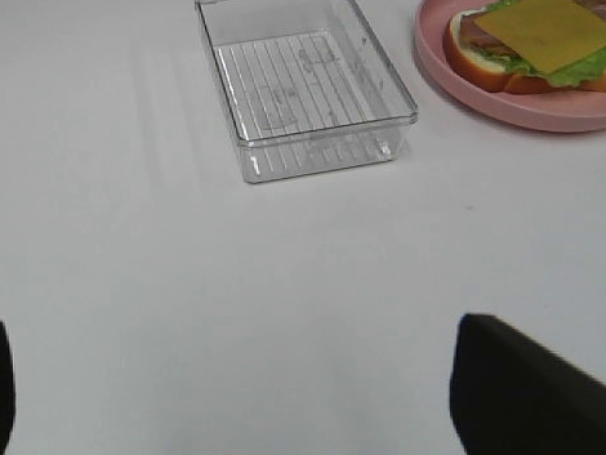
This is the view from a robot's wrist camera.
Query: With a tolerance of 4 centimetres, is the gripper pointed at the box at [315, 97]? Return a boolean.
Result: False
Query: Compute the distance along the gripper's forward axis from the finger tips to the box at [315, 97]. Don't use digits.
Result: Forty-three centimetres.
